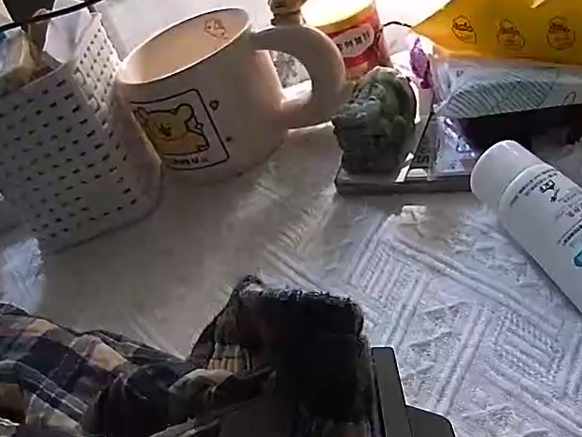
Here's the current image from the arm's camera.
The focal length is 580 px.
**Question:** Splitting the image down the middle, would the left piece hold less or more of the mug than the right piece?
**Answer:** more

**Question:** Starting at the middle of the photo, does the path to the mug head towards or away from the left border?
**Answer:** towards

